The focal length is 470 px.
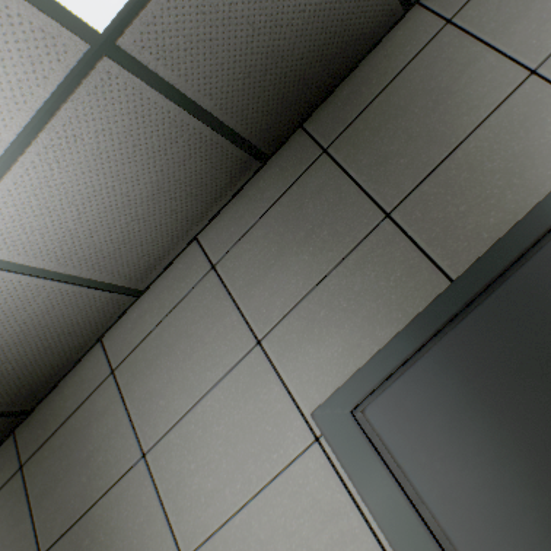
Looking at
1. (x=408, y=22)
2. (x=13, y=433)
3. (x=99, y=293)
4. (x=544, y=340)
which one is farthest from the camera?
(x=13, y=433)

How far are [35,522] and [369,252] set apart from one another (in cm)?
227

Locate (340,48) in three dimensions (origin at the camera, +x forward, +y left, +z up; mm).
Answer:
(2027, -302, 1053)

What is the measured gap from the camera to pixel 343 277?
2.00 meters

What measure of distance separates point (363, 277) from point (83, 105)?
49.4 inches

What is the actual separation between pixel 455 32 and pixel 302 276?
4.25 ft

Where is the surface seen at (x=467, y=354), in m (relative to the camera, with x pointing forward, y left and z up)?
(1.65, -0.69, -0.27)

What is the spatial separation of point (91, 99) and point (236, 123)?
63 cm

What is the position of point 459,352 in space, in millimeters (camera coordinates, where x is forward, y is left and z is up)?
(1669, -668, -267)

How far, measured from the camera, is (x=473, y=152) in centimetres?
178

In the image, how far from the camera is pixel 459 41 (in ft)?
6.22

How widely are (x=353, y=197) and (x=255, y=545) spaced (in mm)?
1469

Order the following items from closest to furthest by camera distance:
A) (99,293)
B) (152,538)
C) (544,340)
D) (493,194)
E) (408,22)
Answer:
(544,340)
(493,194)
(408,22)
(152,538)
(99,293)

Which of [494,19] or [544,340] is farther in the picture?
[494,19]

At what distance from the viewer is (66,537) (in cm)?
259

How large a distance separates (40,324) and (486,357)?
2035mm

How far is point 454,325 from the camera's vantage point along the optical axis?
1707 millimetres

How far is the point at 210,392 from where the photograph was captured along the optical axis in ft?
7.47

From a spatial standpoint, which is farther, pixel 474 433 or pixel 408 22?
pixel 408 22

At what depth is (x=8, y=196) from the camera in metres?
1.81

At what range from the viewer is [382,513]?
67.6 inches

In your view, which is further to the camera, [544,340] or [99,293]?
[99,293]

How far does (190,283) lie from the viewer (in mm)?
2491
